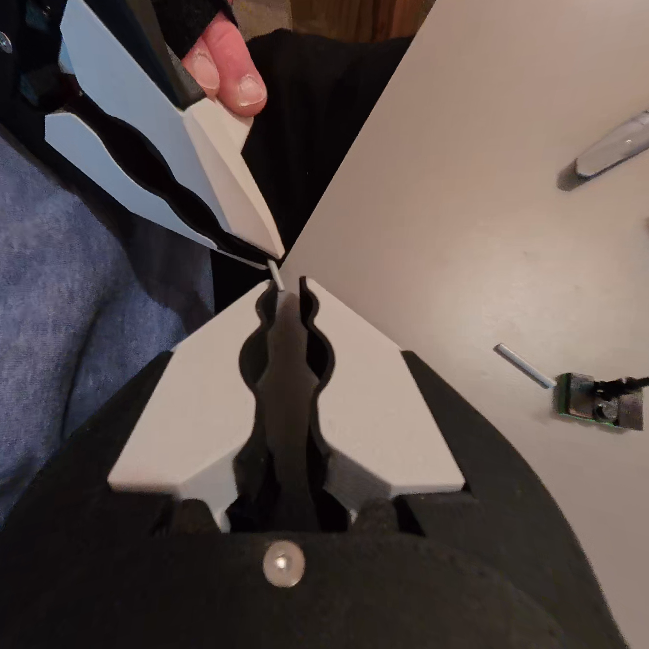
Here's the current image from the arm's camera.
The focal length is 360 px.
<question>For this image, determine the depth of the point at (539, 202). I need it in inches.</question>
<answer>6.7</answer>
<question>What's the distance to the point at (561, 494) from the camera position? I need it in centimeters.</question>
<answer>14.1</answer>
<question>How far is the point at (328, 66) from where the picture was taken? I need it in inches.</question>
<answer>8.9</answer>
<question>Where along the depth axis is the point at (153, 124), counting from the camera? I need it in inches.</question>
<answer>4.4</answer>
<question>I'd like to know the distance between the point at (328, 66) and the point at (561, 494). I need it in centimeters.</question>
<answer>25.7</answer>
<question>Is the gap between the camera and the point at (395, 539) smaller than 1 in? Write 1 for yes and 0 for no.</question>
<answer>0</answer>
